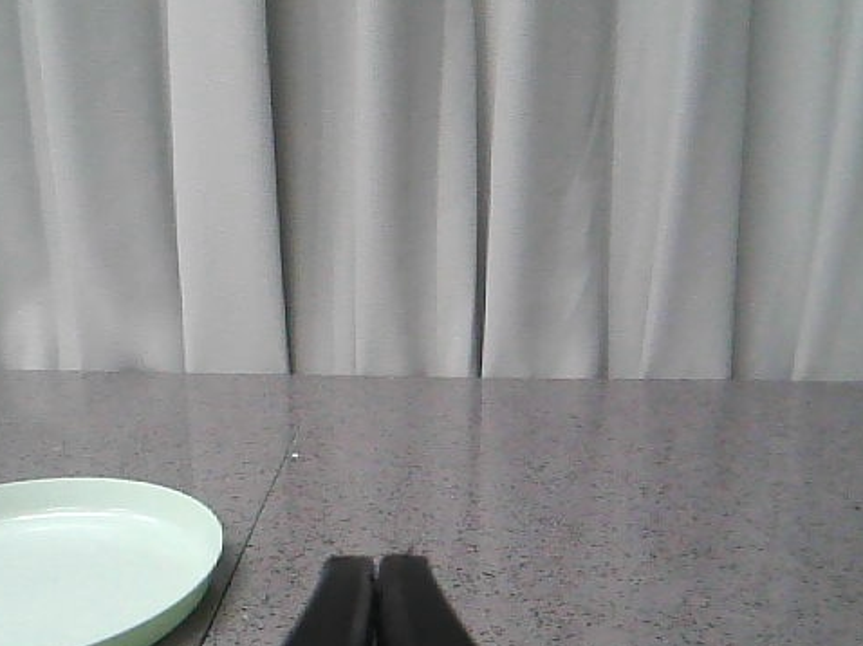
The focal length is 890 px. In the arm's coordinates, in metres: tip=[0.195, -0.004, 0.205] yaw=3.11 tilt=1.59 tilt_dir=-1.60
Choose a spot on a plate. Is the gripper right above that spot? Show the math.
Plate: at (6, 585)
Going straight down, the gripper lands: below the picture
Offset right in the picture ≈ -0.177 m
Offset up in the picture ≈ 0.270 m
Picture right, in the arm's axes = (cos(yaw), sin(yaw)) = (cos(3.11), sin(3.11)) = (-1.000, 0.032)
Picture up, in the arm's axes = (-sin(yaw), cos(yaw)) = (-0.032, -1.000)
Move = offset right × picture right + offset up × picture up = -0.177 × (-1.000, 0.032) + 0.270 × (-0.032, -1.000) = (0.168, -0.276) m
Target = tip + move = (0.195, -0.004) + (0.168, -0.276) = (0.363, -0.280) m
Length of the move = √(0.168² + (-0.276)²) = 0.323 m
Lined up (within 0.02 m)? 0.323 ≥ 0.02, so no
